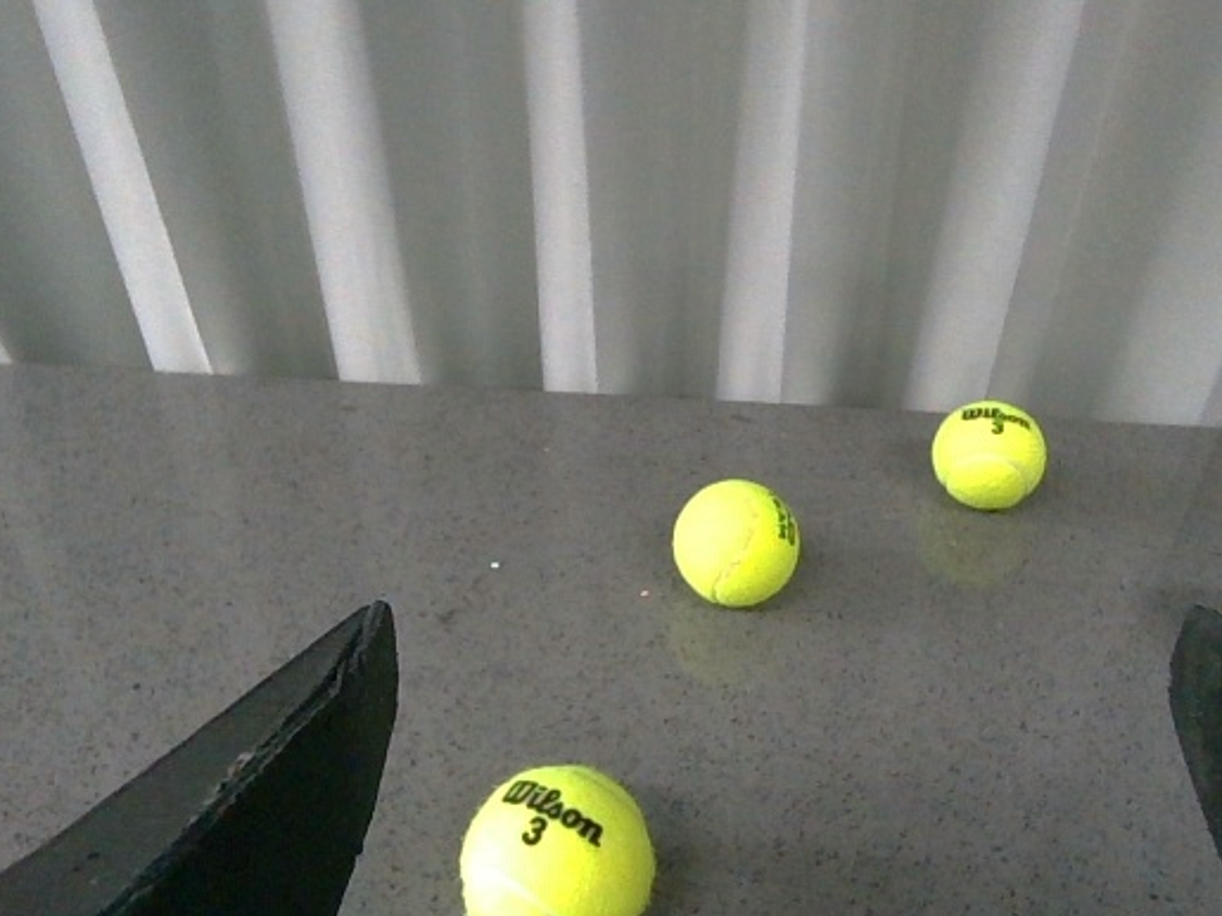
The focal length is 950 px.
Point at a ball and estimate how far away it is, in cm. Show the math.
Location: (556, 860)
Opposite edges: (461, 868), (653, 868)
Apparent size = 653 − 461 = 192 px
Real size ≈ 6.6 cm
Depth = focal length × real size / apparent size = 950 × 6.6 / 192 = 32.7 cm
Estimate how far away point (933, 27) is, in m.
0.58
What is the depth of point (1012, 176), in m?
0.61
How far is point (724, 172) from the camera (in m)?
0.63
